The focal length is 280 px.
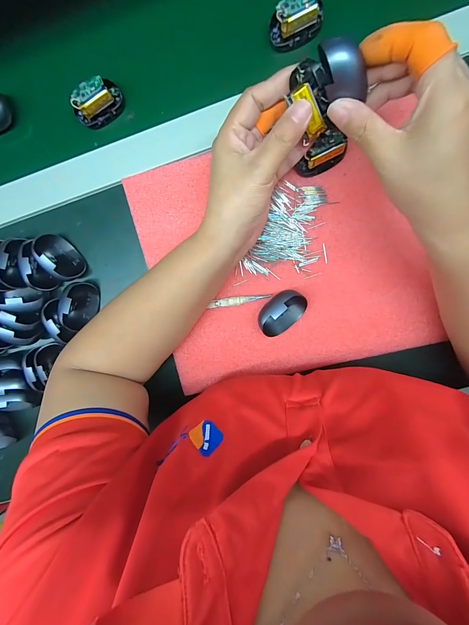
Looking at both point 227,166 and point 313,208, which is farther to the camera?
point 313,208

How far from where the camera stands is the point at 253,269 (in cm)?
31.9

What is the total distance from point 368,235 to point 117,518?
0.330 metres

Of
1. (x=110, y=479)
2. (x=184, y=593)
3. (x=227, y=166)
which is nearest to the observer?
(x=184, y=593)

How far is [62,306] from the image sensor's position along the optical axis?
319mm

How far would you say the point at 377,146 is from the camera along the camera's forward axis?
0.664 ft

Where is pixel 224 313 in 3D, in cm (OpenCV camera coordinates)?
(-1.1, 0.2, 33.2)

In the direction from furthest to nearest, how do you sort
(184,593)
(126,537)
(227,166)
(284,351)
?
(284,351) → (227,166) → (126,537) → (184,593)

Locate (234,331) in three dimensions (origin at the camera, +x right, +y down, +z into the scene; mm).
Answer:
(0, 22, 334)

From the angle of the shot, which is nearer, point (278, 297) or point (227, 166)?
point (227, 166)

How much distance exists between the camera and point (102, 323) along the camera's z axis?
10.75 inches

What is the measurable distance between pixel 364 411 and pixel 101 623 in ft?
0.644

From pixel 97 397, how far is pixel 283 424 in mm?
181

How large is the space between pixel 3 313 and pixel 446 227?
444mm

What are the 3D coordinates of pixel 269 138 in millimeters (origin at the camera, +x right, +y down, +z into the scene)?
(27, -133, 215)

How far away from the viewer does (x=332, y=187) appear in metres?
0.300

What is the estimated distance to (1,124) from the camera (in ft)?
1.029

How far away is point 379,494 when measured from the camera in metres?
0.175

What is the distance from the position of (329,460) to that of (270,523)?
0.061 meters

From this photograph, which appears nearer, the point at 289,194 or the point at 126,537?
the point at 126,537

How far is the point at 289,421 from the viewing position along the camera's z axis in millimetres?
236

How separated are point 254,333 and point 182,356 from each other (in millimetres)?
93

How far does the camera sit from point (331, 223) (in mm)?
306
